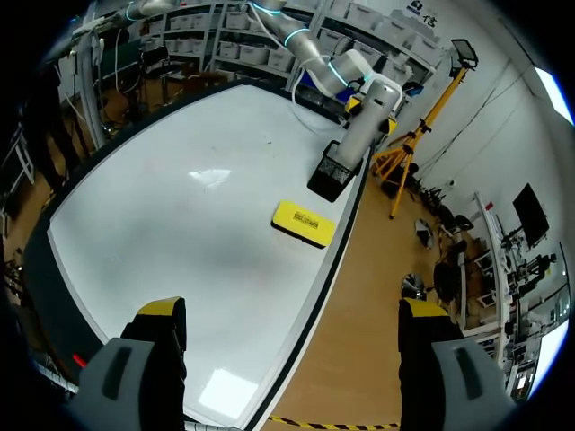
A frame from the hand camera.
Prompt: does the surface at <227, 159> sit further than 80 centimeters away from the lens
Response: Nope.

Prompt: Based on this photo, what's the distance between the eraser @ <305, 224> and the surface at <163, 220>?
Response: The distance separating the eraser @ <305, 224> and the surface at <163, 220> is roughly 25.4 centimeters.

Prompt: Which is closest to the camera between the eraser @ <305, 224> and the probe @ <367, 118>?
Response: Between the eraser @ <305, 224> and the probe @ <367, 118>, the one more in the foreground is the probe.

